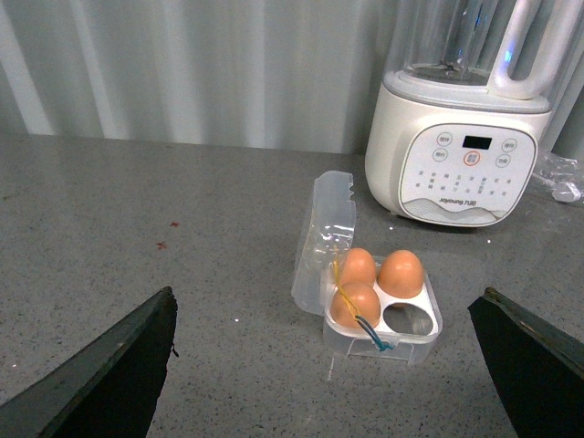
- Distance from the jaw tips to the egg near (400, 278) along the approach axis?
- Around 177 mm to go.
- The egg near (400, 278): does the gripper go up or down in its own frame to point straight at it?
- Move the gripper down.
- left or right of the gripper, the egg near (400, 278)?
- Right, I think.
